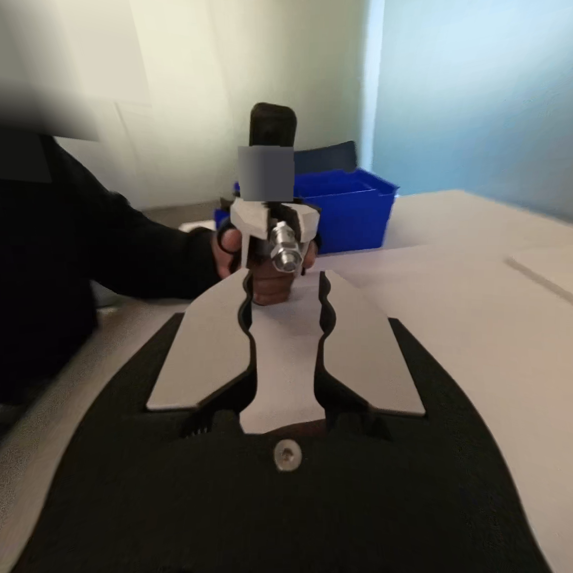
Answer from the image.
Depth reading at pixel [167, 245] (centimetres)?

33.7 cm

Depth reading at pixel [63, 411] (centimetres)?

21.4 cm

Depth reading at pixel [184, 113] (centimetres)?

112.6 cm

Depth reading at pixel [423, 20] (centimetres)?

74.8 cm

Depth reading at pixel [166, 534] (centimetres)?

3.9 cm

